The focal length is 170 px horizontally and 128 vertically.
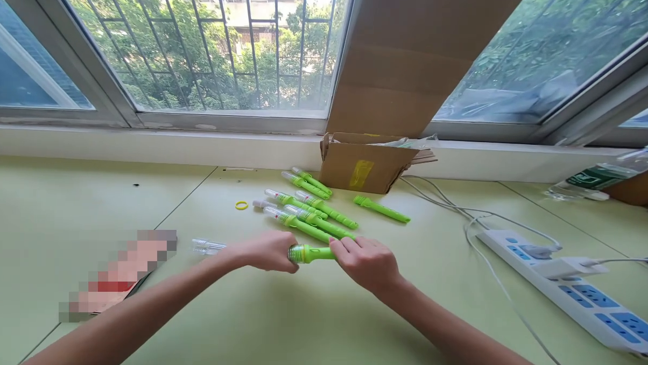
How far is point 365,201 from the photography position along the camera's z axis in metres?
0.47

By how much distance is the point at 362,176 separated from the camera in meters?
0.50

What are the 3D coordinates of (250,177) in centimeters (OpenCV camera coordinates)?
(-24.3, -2.0, 52.5)

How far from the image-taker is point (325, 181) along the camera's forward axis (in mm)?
522

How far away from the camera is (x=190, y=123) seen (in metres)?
0.49

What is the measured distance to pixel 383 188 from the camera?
52.9cm

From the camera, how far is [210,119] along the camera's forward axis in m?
0.49

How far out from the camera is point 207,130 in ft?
1.70

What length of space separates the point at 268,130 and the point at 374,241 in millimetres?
507

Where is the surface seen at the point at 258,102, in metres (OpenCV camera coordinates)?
(-1.977, -3.192, 4.789)

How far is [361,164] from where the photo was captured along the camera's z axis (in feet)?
1.56

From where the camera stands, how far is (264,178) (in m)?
0.53

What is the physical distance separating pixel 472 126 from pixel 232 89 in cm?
559.4

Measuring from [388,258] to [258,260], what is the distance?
0.18m

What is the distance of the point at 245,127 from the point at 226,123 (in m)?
0.06

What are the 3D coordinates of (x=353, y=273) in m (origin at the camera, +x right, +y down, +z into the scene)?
(0.039, 0.168, 0.249)
